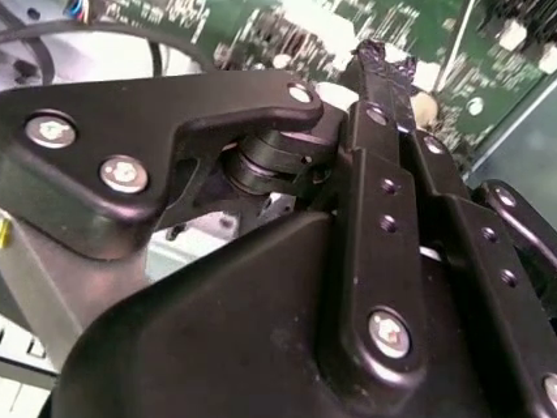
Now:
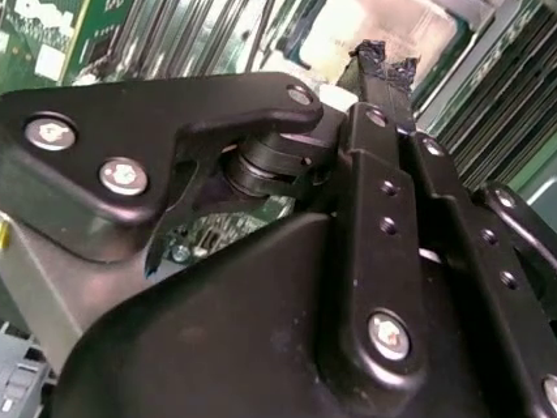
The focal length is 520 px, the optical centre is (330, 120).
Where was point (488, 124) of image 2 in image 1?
out of view
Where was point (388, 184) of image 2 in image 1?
on the gripper
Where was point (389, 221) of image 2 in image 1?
on the gripper
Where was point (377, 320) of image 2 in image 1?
on the gripper
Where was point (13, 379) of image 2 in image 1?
hidden
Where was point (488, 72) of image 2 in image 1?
out of view
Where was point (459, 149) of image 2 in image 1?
out of view
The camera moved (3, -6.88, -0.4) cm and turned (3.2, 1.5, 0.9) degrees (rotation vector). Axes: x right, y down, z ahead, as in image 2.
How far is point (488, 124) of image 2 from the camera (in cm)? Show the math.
Same point in image 1: out of view, so can't triangulate
Depth ~ 20.0 cm
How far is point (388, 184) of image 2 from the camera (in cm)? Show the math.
Same point in image 1: it moves with the camera, so can't triangulate
Depth ~ 9.4 cm
